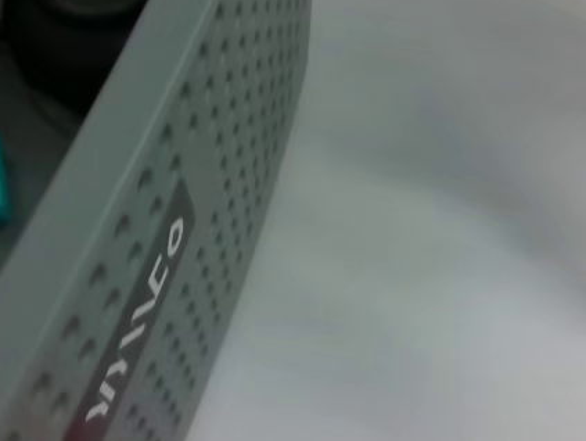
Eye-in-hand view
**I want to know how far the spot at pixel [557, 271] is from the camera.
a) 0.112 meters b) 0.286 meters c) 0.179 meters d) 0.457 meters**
b) 0.286 meters

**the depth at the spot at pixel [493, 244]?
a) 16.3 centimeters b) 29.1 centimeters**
b) 29.1 centimeters

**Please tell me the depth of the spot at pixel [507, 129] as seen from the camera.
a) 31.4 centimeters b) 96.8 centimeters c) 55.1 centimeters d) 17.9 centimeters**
a) 31.4 centimeters

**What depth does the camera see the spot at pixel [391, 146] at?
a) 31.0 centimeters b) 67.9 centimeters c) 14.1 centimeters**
a) 31.0 centimeters

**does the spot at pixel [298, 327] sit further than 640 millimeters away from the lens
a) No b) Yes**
a) No

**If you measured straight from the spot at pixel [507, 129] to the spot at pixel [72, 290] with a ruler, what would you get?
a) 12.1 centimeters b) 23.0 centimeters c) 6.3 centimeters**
b) 23.0 centimeters

